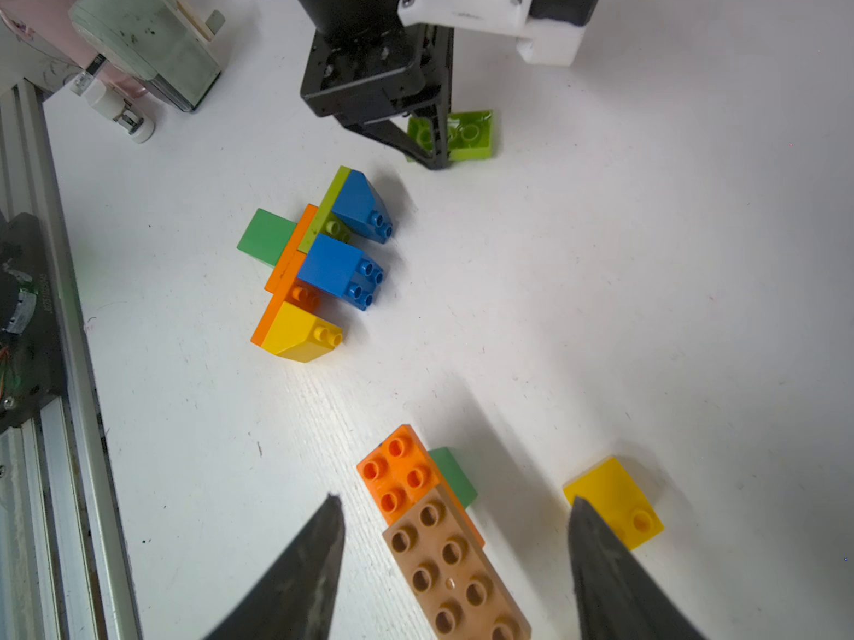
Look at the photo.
I need to point straight at the brown-and-orange lego strip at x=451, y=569. How much left/right, how much up/down, in centimetres? Answer in a sentence.
Answer: Aiming the tool tip at the brown-and-orange lego strip without moving forward requires 0.1 cm right and 7.1 cm down.
What is the forward (approach-axis) distance from the jaw tips to the brown-and-orange lego strip, in centimetres? Answer in a sentence.
Answer: Measured along the approach axis, the fingertips are short of the brown-and-orange lego strip by 3.0 cm.
